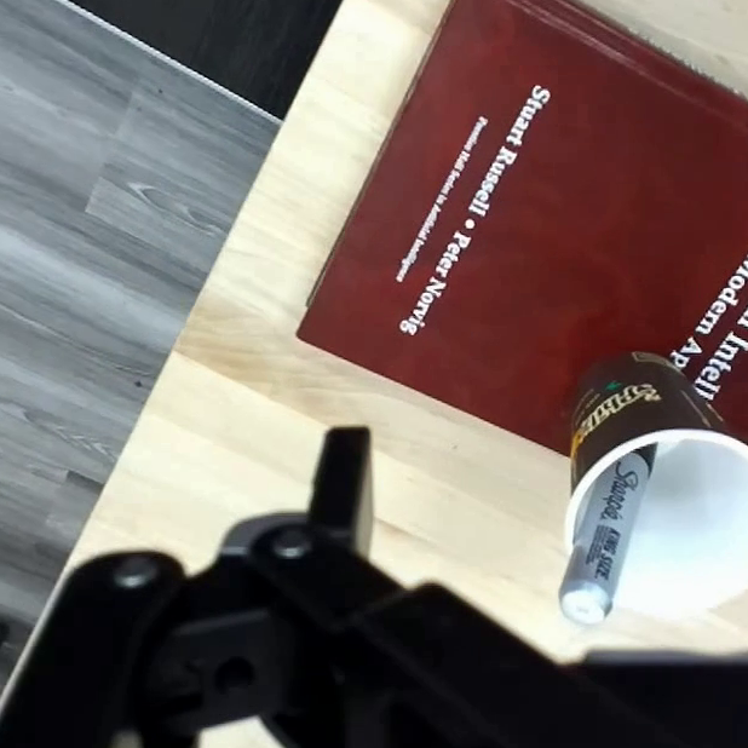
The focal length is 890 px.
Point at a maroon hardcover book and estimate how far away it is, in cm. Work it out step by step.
Pixel: (605, 196)
Endpoints: (507, 430), (706, 78)
Span in pixels = √((706 - 507)² + (430 - 78)²) = 404 px
Actual span ≈ 19.3 cm
Depth = focal length · actual span / span in pixels = 890 · 19.3 / 404 = 42.5 cm
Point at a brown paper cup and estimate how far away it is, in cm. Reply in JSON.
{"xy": [646, 409], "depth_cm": 37.0}
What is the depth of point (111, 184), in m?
1.334
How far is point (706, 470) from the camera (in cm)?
41.9
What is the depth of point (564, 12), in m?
0.373
